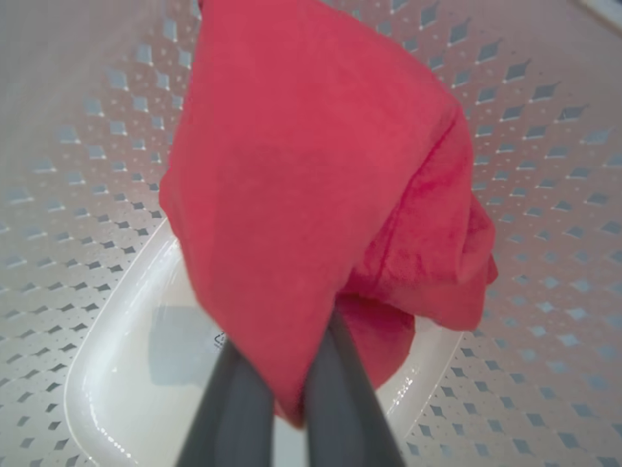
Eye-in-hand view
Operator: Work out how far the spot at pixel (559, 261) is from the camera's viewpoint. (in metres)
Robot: 0.147 m, roughly.
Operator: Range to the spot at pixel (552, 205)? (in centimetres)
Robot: Estimated at 14.1 cm.
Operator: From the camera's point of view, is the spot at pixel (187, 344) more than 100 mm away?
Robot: Yep.
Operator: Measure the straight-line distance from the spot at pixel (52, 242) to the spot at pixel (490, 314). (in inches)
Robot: It's about 8.5 in.
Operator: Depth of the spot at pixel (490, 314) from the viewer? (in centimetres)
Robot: 17.7 cm.
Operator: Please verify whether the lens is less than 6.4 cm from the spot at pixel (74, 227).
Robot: Nope.
